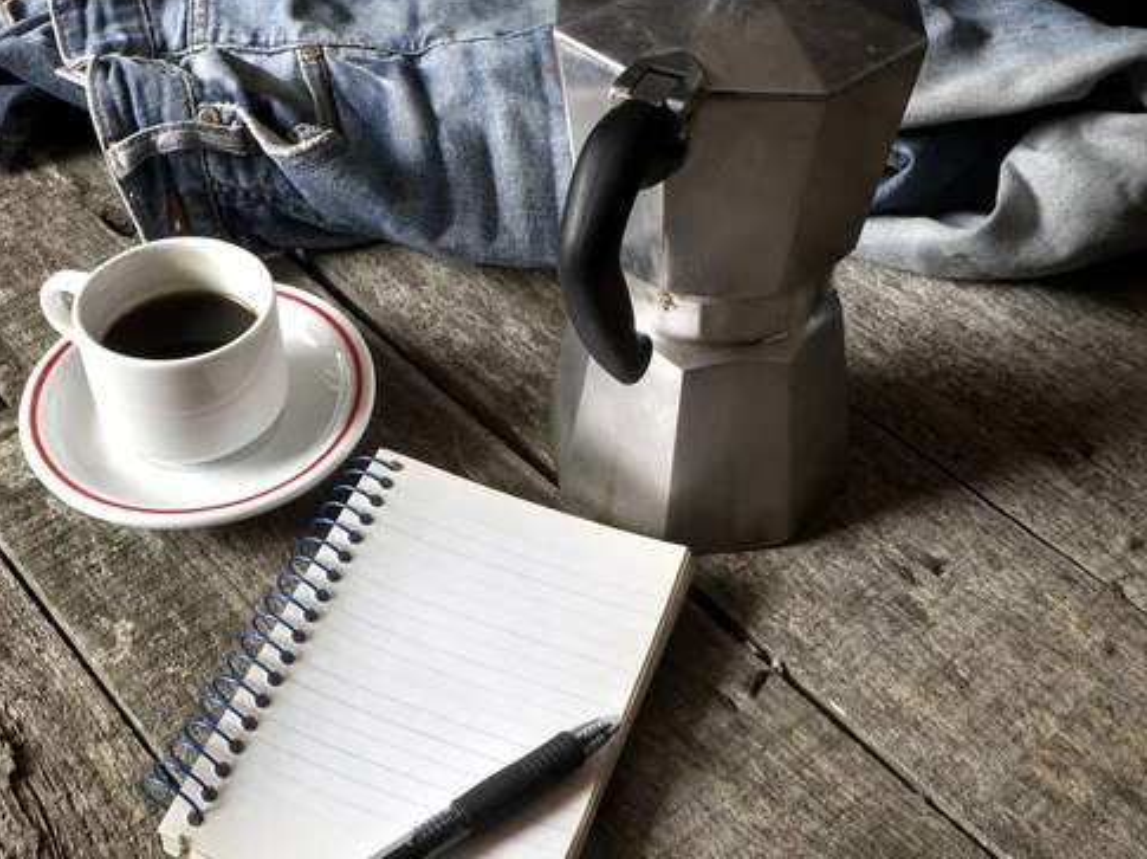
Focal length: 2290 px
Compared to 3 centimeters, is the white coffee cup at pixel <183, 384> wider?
Yes

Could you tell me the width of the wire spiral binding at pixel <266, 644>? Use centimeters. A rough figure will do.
2 centimeters

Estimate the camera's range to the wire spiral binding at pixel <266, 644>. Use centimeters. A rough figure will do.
74 centimeters

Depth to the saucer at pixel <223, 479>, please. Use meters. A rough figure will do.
0.78 meters

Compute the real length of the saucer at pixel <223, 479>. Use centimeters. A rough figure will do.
12 centimeters

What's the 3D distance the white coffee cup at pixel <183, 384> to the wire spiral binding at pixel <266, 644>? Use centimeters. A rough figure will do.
9 centimeters

